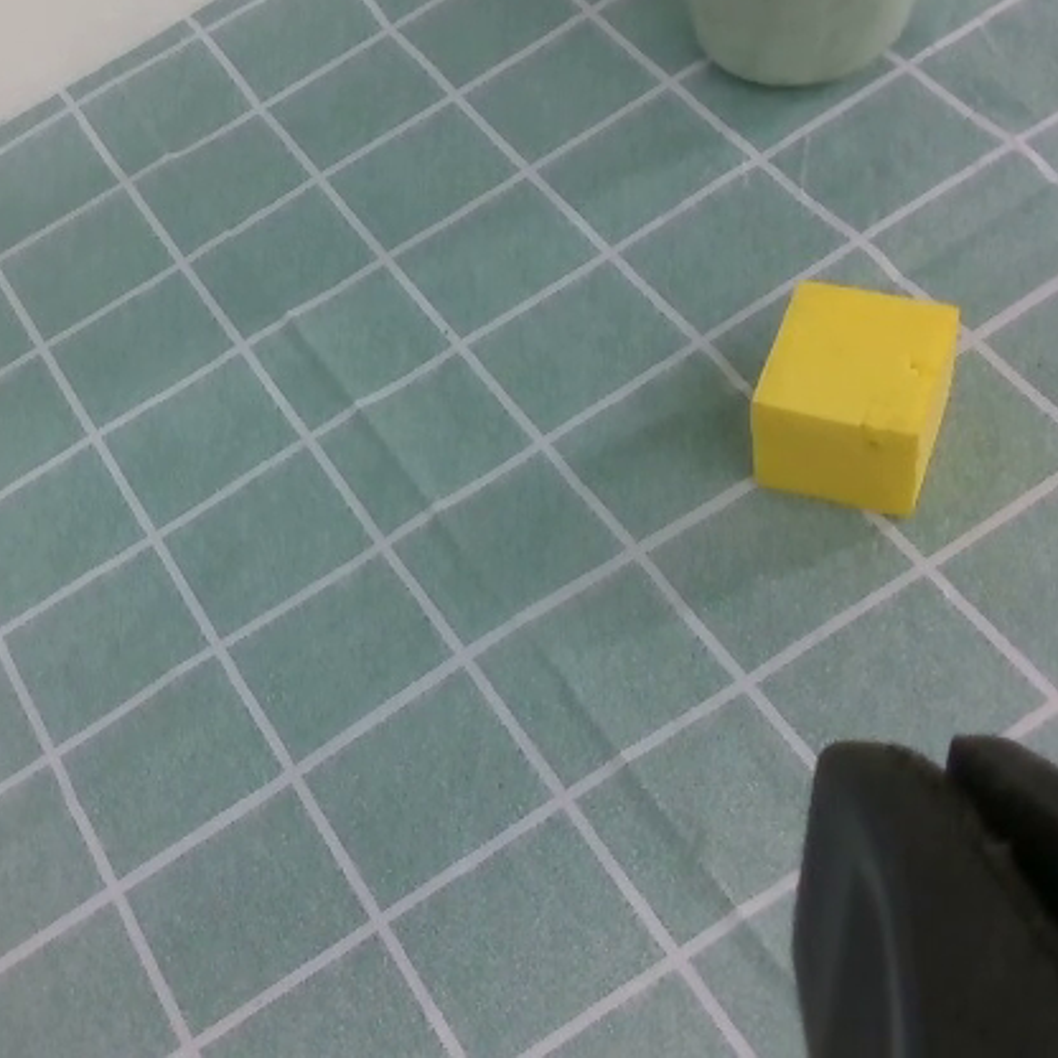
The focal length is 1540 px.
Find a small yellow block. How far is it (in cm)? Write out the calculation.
Location: (853, 390)
Endpoints: (828, 500), (873, 294)
Size in pixels = √((873 − 828)² + (500 − 294)²) = 211 px
Actual size ≈ 4.9 cm
Distance from the camera = focal length × actual size / size in pixels = 1540 × 4.9 / 211 = 35.8 cm
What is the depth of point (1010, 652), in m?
0.34
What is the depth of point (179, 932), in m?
0.35
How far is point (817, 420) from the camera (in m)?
0.34
